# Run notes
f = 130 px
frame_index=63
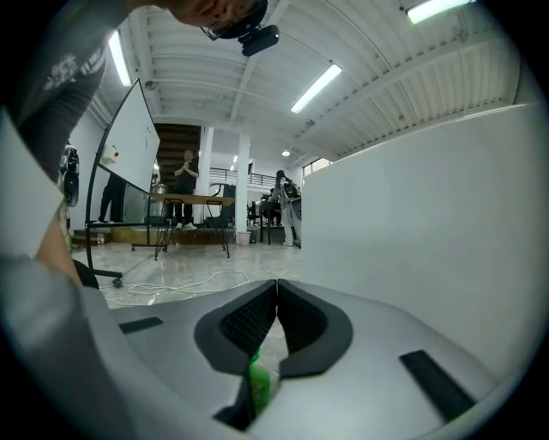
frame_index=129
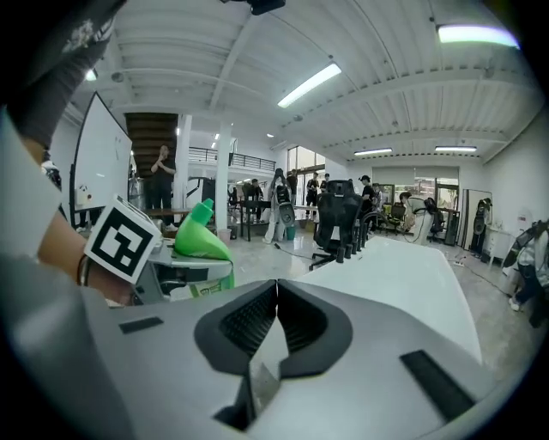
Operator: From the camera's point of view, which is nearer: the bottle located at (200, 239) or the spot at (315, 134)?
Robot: bottle located at (200, 239)
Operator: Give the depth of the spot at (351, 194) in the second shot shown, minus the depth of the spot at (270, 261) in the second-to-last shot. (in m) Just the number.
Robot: -0.20
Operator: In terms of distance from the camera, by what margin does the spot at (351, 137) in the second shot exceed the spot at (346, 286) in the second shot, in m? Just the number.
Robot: 2.63
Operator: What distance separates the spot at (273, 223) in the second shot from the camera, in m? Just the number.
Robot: 2.72
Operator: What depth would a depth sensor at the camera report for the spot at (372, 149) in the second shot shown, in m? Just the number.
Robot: 3.45
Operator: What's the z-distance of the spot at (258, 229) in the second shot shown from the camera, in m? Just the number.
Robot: 3.28
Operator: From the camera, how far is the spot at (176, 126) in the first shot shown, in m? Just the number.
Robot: 2.41
